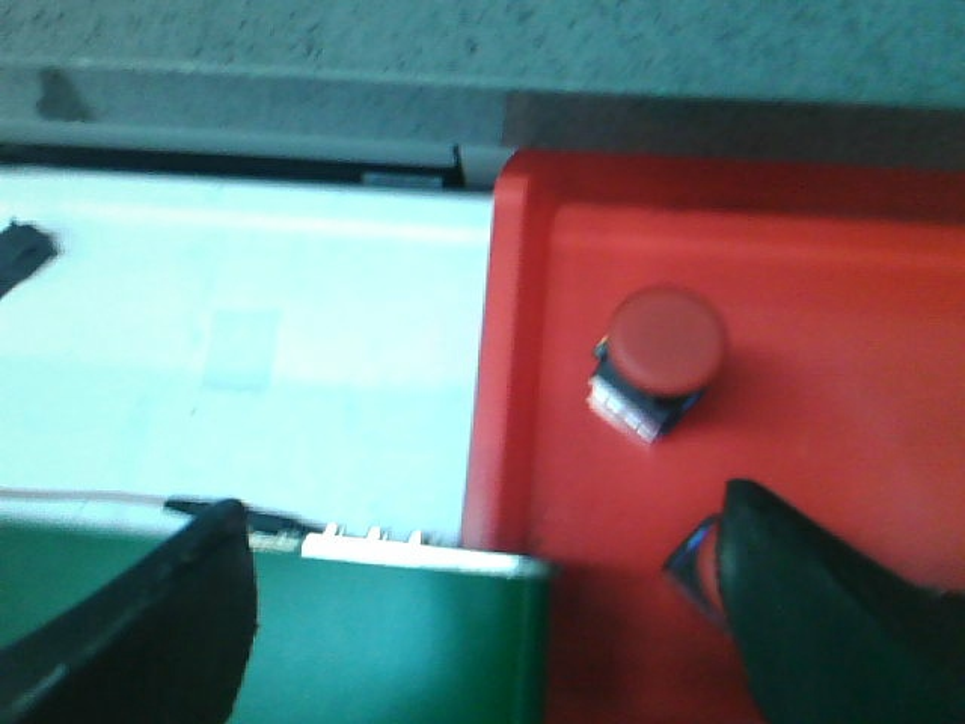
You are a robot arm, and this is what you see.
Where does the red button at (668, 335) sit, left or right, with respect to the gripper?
Confirmed: right.
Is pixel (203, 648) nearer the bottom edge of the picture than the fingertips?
Yes.
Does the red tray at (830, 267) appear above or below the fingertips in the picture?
The red tray at (830, 267) appears above the fingertips in the picture.
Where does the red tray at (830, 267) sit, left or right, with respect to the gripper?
Confirmed: right.
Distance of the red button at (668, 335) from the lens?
Close to 9.5 in.
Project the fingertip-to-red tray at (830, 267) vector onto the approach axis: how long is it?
That'd be 8.5 in.
